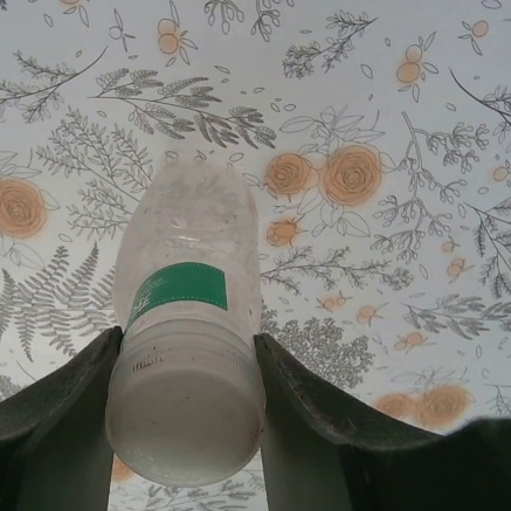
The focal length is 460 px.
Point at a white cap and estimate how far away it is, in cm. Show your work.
Position in the image: (185, 421)
Edge pixels: (185, 320), (185, 485)
Span in pixels = 485 − 320 = 165 px
True span ≈ 4.3 cm
Depth = focal length × true span / span in pixels = 460 × 4.3 / 165 = 12.0 cm
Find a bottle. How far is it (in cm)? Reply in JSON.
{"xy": [191, 263], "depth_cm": 15.2}
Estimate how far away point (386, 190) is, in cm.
29.6
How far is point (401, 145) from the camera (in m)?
0.28
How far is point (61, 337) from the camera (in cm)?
34.0
